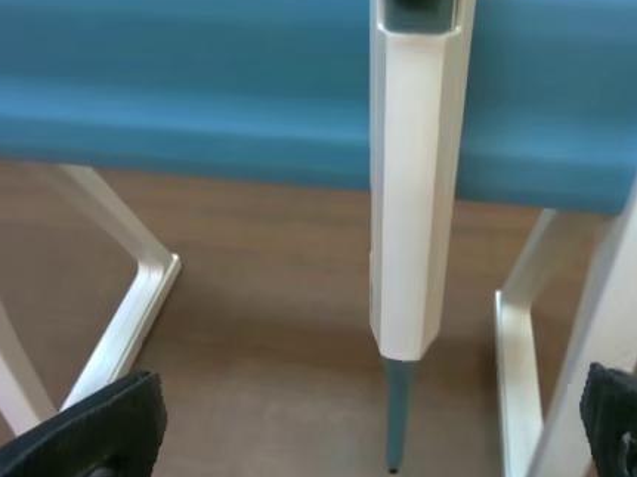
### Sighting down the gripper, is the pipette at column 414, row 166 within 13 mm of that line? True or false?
False

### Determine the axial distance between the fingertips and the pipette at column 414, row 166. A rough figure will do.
About 2 in along the axis.

